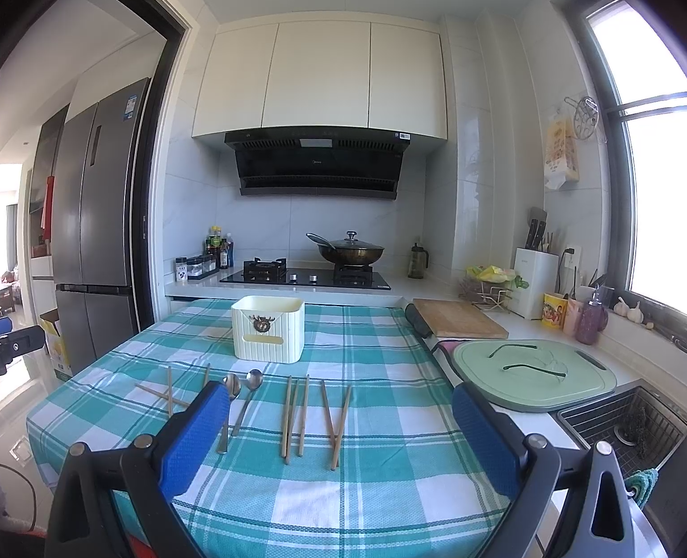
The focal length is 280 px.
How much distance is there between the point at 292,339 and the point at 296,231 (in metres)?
1.093

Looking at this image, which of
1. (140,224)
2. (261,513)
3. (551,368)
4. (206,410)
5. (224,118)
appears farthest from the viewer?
(224,118)

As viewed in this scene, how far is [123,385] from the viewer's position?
1.340ft

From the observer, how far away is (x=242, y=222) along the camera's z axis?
1575mm

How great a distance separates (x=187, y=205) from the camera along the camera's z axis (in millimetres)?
1205

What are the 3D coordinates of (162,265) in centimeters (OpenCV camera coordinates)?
(-79.7, -7.4, 102.7)

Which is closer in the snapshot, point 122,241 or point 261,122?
point 122,241

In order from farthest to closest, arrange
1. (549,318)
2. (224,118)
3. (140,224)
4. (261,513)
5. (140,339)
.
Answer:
1. (224,118)
2. (140,224)
3. (549,318)
4. (140,339)
5. (261,513)

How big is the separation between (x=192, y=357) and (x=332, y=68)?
1.373 m

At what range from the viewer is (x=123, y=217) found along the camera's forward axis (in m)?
0.925

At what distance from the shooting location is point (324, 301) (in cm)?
106.2

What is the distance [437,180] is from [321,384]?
1.193 m

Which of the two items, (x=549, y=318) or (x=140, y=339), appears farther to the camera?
(x=549, y=318)

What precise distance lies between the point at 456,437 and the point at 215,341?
0.627 meters

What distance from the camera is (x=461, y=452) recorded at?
32.4cm

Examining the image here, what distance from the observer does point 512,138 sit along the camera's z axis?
0.880 metres

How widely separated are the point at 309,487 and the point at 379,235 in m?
1.450

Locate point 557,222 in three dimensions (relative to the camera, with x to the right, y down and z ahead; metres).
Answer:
(0.817, -0.236, 0.800)

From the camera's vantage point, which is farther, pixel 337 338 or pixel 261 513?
pixel 337 338

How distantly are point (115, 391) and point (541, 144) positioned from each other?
1.606m

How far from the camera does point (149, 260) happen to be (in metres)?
0.956

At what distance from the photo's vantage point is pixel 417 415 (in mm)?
431

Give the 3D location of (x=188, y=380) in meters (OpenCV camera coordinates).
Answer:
(-0.327, 0.207, 0.483)
